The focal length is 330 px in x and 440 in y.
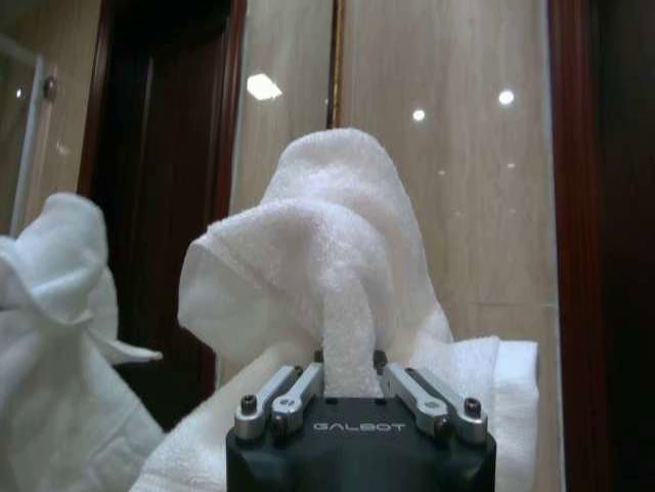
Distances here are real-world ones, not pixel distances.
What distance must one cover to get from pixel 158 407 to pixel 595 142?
123.8cm

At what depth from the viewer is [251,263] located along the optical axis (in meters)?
0.202

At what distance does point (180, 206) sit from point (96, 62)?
61.1 cm

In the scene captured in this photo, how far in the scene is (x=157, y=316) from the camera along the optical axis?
114.2cm

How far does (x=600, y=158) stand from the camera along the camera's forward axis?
541mm

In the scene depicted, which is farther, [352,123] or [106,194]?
[106,194]

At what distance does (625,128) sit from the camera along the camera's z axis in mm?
539

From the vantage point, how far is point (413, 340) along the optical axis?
0.218 m

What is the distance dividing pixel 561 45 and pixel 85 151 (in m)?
1.503

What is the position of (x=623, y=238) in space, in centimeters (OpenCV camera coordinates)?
(46.5, -1.5, 52.3)

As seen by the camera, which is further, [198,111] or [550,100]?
[198,111]

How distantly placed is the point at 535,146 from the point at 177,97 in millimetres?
1190

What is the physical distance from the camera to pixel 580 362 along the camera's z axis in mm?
509

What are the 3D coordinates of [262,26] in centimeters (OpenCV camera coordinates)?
(-19.1, -48.0, 95.2)

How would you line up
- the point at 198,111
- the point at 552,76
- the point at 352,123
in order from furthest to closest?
the point at 198,111
the point at 352,123
the point at 552,76

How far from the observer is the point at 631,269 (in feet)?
1.693

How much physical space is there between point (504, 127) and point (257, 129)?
61.3cm

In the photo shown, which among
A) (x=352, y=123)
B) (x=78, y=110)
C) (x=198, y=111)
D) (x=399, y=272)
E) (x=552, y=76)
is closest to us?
(x=399, y=272)

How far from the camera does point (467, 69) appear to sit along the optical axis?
2.251 feet

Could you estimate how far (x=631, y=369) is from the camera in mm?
499

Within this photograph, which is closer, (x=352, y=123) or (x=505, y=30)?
(x=505, y=30)

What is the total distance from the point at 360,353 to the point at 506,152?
581mm

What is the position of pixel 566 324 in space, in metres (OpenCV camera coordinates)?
(0.375, 0.087, 0.524)
